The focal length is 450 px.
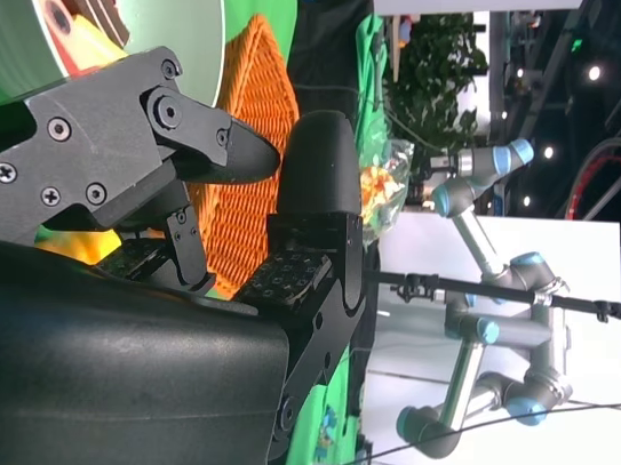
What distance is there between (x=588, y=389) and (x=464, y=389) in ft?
2.340

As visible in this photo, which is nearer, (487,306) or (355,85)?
(355,85)

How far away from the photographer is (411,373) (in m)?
1.879

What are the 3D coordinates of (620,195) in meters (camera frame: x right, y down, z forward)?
(3.209, -0.381, 4.680)

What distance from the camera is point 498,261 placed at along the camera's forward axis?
168.5cm

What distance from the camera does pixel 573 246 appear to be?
192.3 centimetres

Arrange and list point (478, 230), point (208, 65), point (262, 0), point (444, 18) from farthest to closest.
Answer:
point (444, 18)
point (478, 230)
point (262, 0)
point (208, 65)

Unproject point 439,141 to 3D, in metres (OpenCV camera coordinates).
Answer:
(1.328, -0.944, 4.622)

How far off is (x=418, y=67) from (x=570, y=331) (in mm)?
3505

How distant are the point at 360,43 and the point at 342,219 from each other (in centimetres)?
111.8

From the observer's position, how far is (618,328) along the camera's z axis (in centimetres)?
177.3

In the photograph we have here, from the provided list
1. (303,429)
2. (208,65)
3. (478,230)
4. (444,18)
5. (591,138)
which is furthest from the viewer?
(591,138)

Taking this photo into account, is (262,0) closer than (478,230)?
Yes

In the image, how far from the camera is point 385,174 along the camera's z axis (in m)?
1.092

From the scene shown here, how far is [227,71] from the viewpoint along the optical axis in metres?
0.427

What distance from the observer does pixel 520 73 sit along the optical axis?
5.373 m

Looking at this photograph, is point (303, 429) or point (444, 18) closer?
point (303, 429)

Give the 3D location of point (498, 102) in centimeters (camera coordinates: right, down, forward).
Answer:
(226.1, -157.7, 541.2)

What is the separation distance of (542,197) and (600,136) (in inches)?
35.71

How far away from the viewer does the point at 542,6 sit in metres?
2.704

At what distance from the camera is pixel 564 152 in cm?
532.6

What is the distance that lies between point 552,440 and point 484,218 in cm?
93.2

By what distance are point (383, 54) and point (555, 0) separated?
6.410 feet
